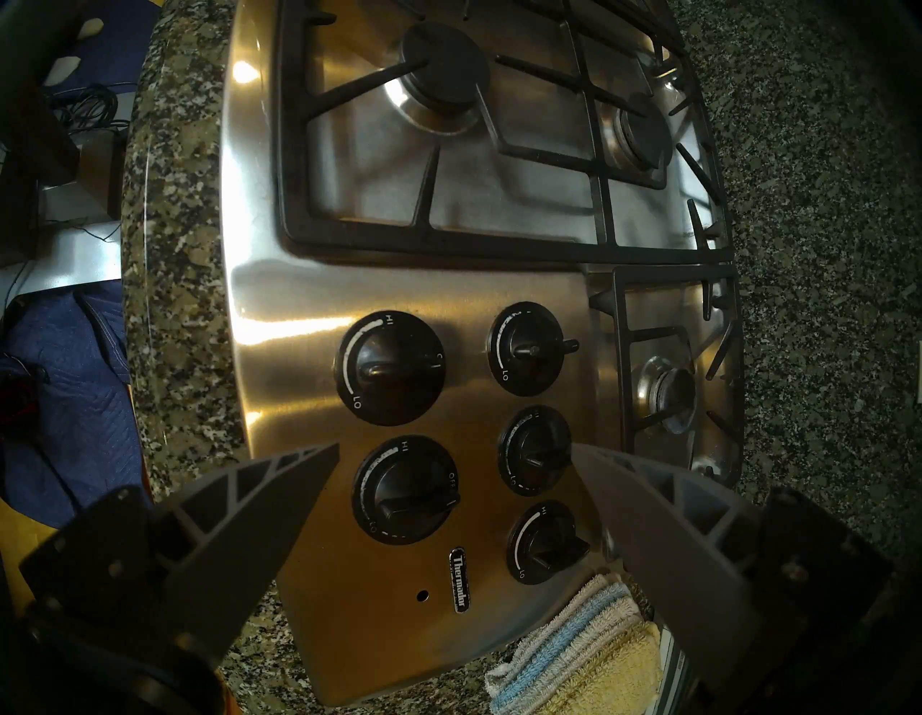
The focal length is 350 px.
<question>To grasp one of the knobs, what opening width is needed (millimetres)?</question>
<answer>About 68 millimeters, judging by the image.</answer>
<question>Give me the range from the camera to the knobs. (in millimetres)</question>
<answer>I'd say 202 millimeters.</answer>
